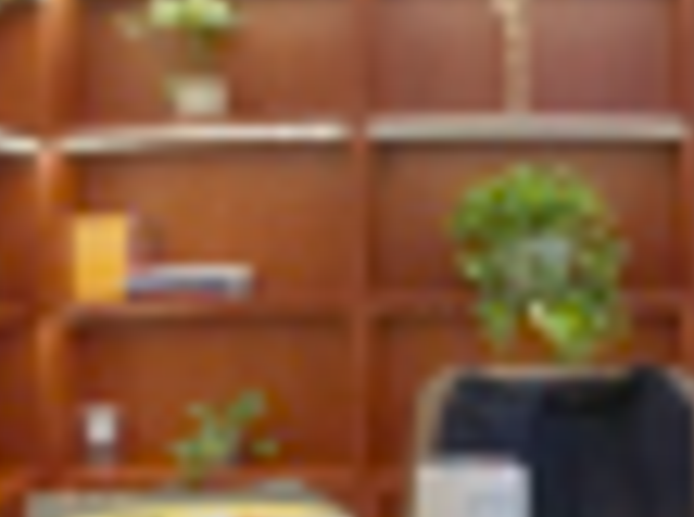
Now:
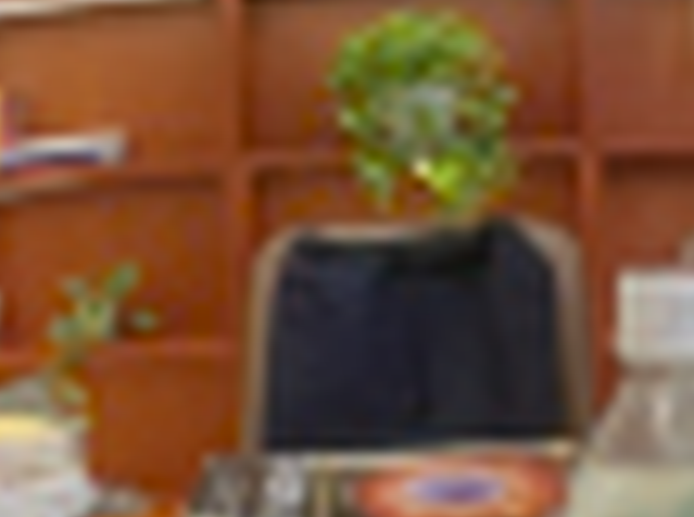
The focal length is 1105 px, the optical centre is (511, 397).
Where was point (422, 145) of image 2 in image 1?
[539, 294]
